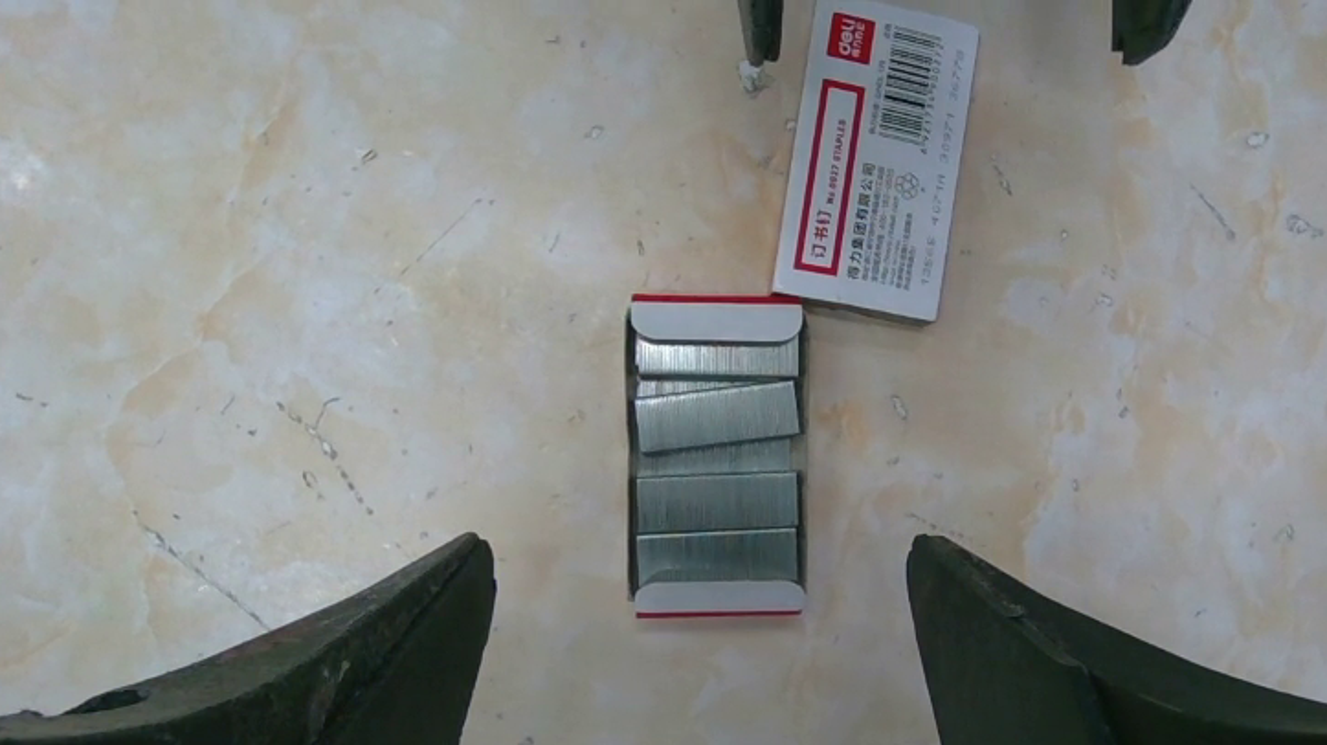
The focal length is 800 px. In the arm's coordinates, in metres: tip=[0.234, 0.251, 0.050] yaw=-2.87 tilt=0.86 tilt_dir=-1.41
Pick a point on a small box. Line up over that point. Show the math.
Small box: pixel (889, 65)
Spot straight below the gripper: (690, 536)
Gap right in the image ≈ 0.044 m
Gap up in the image ≈ 0.105 m
Image right, in the arm's axes = (cos(yaw), sin(yaw)) = (cos(-2.87), sin(-2.87)) = (-0.963, -0.268)
Image up, in the arm's axes = (-sin(yaw), cos(yaw)) = (0.268, -0.963)
Move = gap right × image right + gap up × image up = 0.044 × (-0.963, -0.268) + 0.105 × (0.268, -0.963) = (-0.014, -0.113) m
New position = tip + move = (0.234, 0.251) + (-0.014, -0.113) = (0.220, 0.138) m
Length of the move = √((-0.014)² + (-0.113)²) = 0.114 m
Lined up to begin with (within 0.02 m)? 0.114 ≥ 0.02, so no
